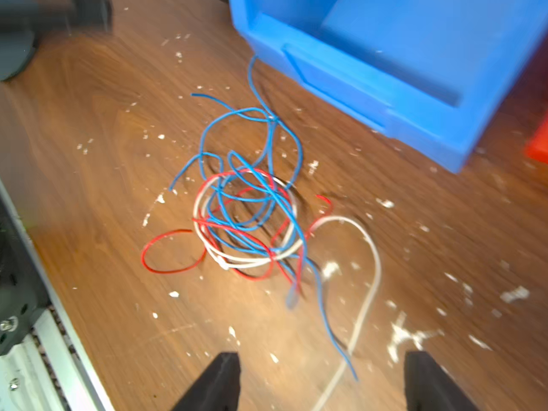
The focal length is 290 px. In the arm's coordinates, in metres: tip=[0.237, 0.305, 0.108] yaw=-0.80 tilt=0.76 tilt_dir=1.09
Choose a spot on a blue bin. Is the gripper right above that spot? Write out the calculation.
Blue bin: at (405, 32)
Going straight down, the gripper lands at: (351, 330)
Error right in the image ≈ 0.045 m
Error up in the image ≈ 0.190 m
Image right, in the arm's axes = (cos(yaw), sin(yaw)) = (cos(-0.80), sin(-0.80)) = (0.697, -0.717)
Image up, in the arm's axes = (-sin(yaw), cos(yaw)) = (0.717, 0.697)
Move = error right * image right + error up * image up = 0.045 * (0.697, -0.717) + 0.190 * (0.717, 0.697) = (0.168, 0.100) m
Goal = tip + move = (0.237, 0.305) + (0.168, 0.100) = (0.405, 0.405) m
Length of the move = sqrt(0.168^2 + 0.100^2) = 0.196 m
Lined up (within 0.02 m)? 0.196 >= 0.02, so no
